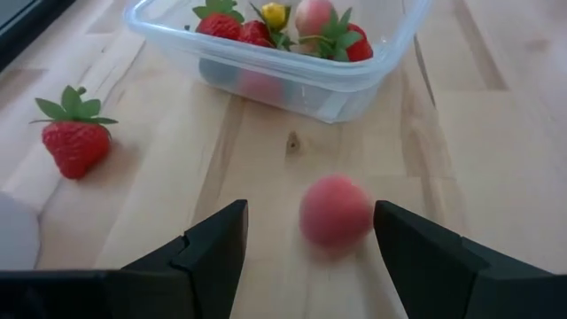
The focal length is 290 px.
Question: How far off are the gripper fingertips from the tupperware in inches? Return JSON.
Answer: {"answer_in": 2.8}

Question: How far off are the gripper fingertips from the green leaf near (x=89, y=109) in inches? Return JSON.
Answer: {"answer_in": 6.3}

